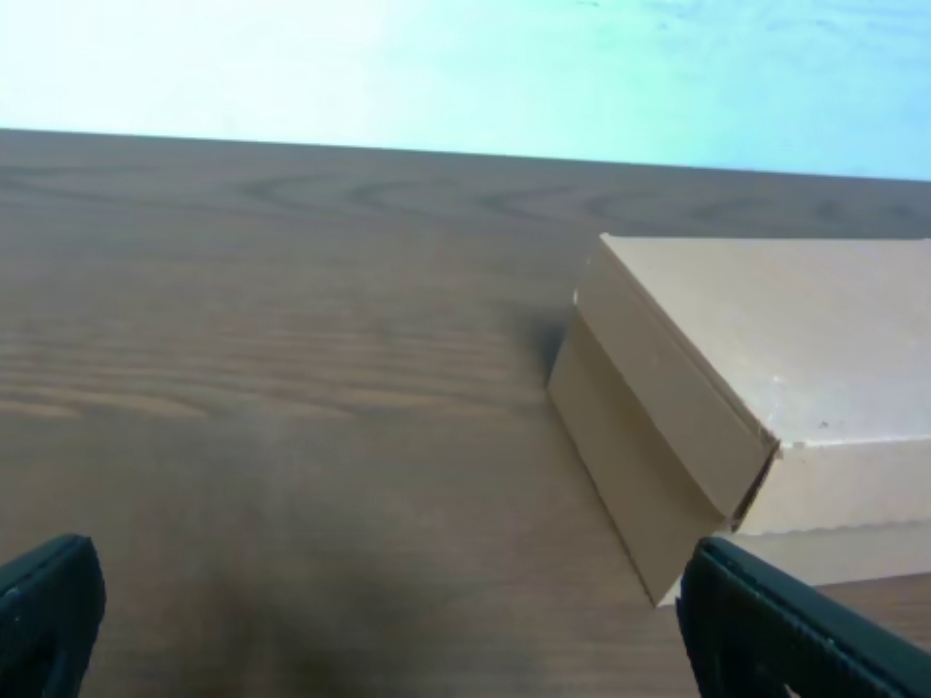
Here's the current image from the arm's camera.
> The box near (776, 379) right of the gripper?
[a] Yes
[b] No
[a] Yes
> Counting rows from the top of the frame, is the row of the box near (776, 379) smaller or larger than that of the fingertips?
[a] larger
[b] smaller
[b] smaller
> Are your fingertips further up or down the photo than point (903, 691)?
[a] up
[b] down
[a] up
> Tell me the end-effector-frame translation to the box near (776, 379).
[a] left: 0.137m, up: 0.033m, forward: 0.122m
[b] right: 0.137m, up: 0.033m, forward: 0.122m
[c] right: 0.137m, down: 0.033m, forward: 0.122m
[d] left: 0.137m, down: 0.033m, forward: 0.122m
[c] right: 0.137m, down: 0.033m, forward: 0.122m
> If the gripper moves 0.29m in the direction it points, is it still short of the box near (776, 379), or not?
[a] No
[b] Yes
[a] No
